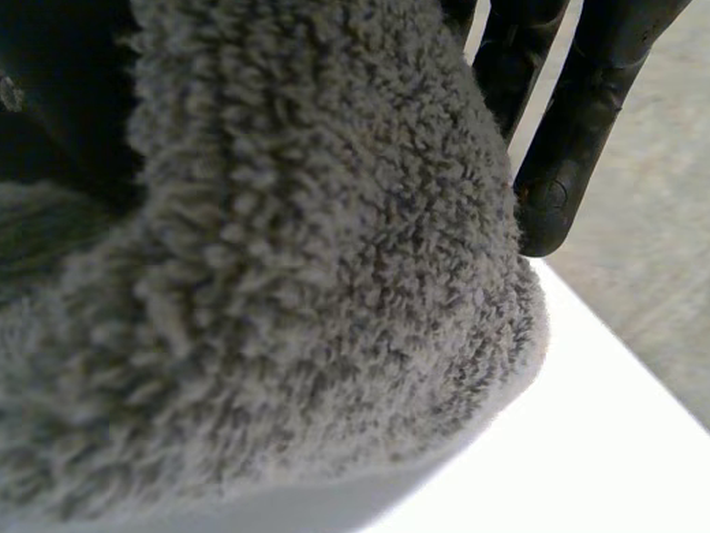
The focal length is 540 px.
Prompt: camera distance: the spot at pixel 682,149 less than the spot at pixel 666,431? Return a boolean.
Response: false

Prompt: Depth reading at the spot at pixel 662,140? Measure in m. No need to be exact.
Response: ~0.56 meters

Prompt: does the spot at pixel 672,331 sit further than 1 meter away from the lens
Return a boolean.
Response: false

